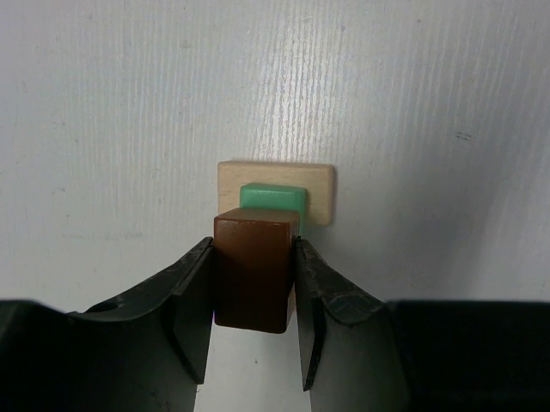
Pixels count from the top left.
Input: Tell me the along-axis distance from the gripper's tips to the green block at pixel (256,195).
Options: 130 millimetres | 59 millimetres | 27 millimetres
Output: 27 millimetres
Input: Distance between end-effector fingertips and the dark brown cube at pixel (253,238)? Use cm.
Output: 2.0 centimetres.
